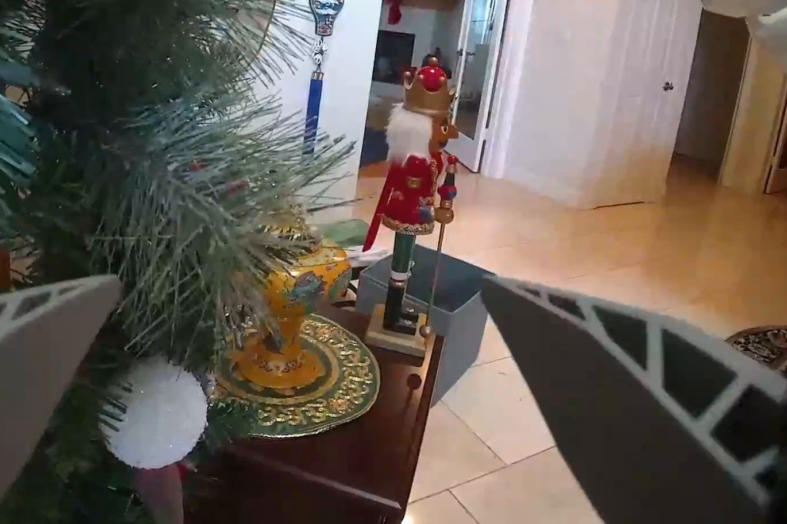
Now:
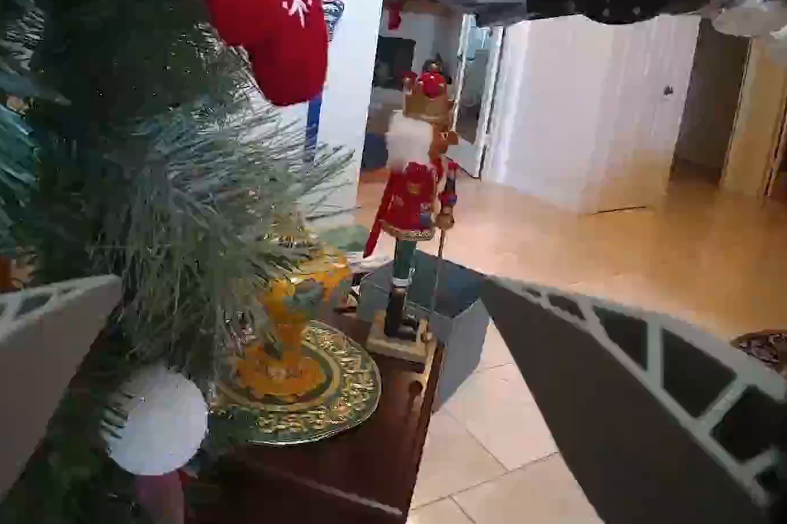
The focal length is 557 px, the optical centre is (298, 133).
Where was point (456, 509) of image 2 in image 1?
[454, 503]
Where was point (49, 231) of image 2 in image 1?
[48, 221]
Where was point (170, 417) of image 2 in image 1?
[169, 410]
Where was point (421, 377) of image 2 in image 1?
[420, 371]
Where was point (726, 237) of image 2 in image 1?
[725, 233]
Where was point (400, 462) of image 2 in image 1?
[399, 456]
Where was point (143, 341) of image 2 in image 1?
[143, 334]
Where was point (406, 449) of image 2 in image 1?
[404, 442]
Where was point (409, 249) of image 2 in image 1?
[409, 243]
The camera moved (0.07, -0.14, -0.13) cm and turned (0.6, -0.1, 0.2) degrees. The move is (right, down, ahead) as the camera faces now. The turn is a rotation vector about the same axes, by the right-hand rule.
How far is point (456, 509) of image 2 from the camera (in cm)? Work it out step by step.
In image 1: (454, 503)
Lens distortion: too large to triangulate
Depth by eye ≈ 125.7 cm
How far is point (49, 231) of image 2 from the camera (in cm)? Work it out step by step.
In image 1: (48, 221)
Lens distortion: small
Without the rotation = (48, 221) rotated by (-0.6, 0.1, -0.2) degrees = (49, 228)
Parallax in y = 228 - 231 = -3 px, too small to triangulate
Depth by eye ≈ 22.2 cm
